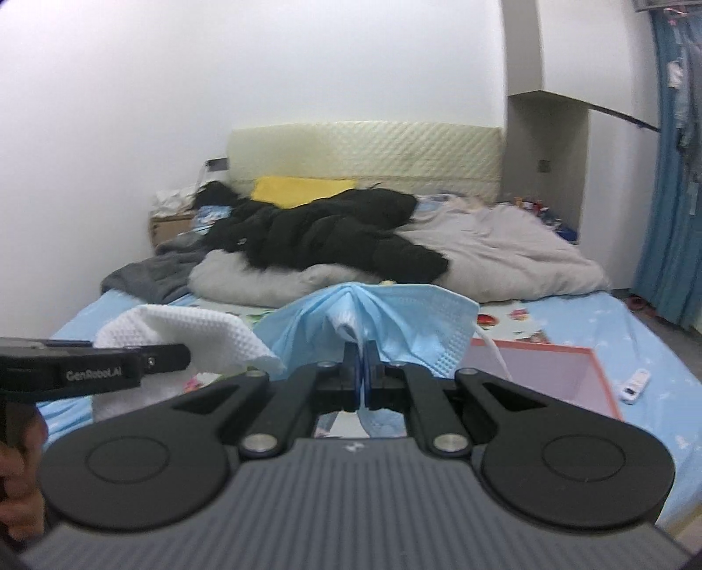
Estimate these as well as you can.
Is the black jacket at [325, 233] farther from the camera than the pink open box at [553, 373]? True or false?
True

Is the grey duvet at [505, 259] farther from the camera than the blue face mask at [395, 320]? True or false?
True

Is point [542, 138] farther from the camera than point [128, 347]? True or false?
True

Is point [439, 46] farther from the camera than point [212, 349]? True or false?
True

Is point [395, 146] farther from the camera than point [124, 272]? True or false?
True

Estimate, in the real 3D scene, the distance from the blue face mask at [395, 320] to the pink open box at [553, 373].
Roughly 472 millimetres.

